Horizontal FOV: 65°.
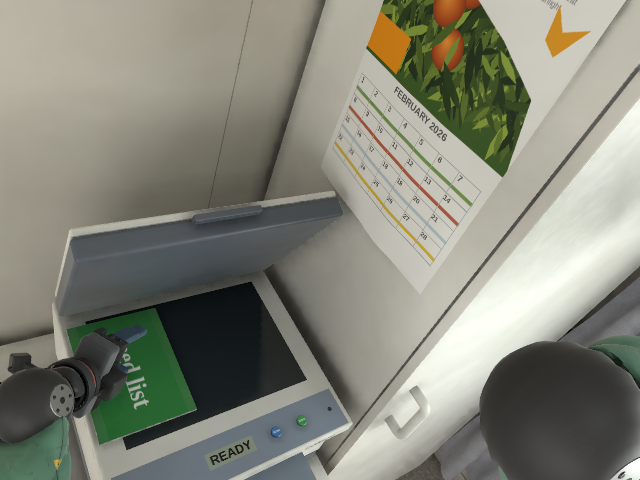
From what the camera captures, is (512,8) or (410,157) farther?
(410,157)

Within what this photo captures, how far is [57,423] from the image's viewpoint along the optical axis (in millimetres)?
570

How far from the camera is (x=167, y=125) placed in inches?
33.32

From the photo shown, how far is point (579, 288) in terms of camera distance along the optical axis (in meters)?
0.975

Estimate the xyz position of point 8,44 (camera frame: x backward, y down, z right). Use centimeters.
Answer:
(-63.7, -24.8, -39.5)

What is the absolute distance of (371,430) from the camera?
952mm

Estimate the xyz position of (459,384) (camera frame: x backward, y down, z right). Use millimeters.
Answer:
(-1073, 308, 298)

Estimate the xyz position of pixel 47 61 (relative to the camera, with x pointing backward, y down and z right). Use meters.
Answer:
(-0.675, -0.240, -0.366)

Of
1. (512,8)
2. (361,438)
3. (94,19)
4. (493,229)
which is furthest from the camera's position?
(361,438)

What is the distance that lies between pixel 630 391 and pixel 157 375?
0.697 meters

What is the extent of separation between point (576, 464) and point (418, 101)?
48.4 centimetres

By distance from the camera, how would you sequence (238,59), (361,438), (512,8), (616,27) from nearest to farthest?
1. (616,27)
2. (512,8)
3. (238,59)
4. (361,438)

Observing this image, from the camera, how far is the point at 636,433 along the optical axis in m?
0.321

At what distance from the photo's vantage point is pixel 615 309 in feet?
4.031

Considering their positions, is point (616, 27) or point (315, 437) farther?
point (315, 437)

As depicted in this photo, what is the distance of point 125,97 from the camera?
30.34 inches

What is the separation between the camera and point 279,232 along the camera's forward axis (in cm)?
76.8

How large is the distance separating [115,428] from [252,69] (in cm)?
61.0

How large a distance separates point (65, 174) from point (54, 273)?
0.242 meters

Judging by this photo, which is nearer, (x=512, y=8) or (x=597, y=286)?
(x=512, y=8)

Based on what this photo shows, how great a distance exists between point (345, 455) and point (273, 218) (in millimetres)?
548

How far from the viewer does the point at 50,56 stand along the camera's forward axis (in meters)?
0.673

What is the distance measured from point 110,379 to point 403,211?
47.0 cm
